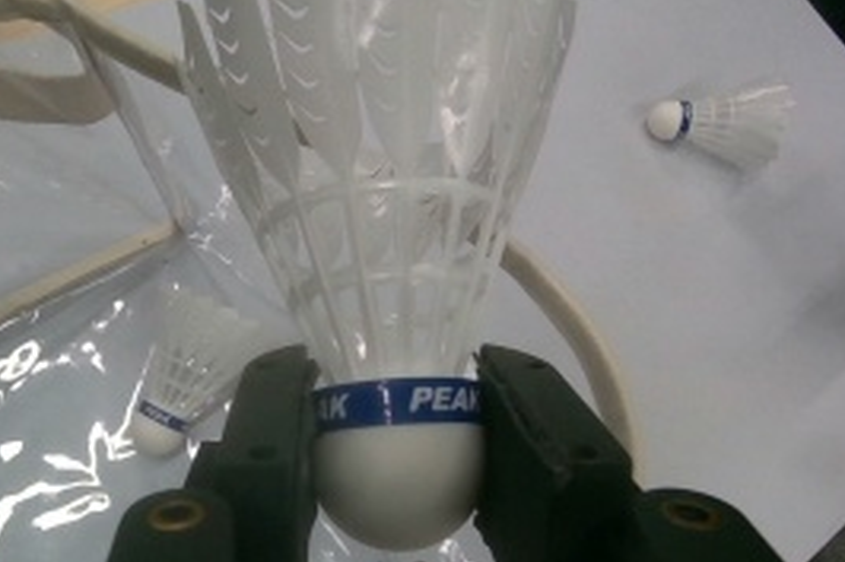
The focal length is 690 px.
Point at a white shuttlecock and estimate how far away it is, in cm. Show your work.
Location: (732, 125)
Opposite edges: (716, 96), (727, 159)
Size in the image = sqrt((727 - 716)**2 + (159 - 96)**2) = 64 px
True size ~ 4.2 cm
Depth = focal length * true size / size in the image = 690 * 4.2 / 64 = 45.3 cm
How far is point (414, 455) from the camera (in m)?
0.091
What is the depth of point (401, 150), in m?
0.088
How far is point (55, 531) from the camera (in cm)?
32.2
